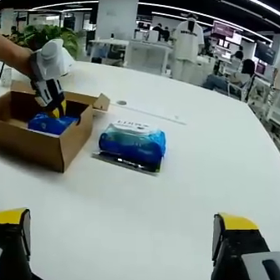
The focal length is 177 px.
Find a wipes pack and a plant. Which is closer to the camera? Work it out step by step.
Wipes pack: pixel (132, 145), depth ≈ 38.0 cm
Plant: pixel (46, 37), depth ≈ 64.6 cm
Comparison: 38.0 < 64.6
Closer: wipes pack
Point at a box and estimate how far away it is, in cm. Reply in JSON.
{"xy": [25, 137], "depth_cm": 32.7}
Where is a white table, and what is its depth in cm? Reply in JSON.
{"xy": [180, 193], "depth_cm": 33.3}
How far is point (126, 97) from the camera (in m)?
0.73
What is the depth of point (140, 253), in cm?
22.3
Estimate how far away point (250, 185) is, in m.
0.35
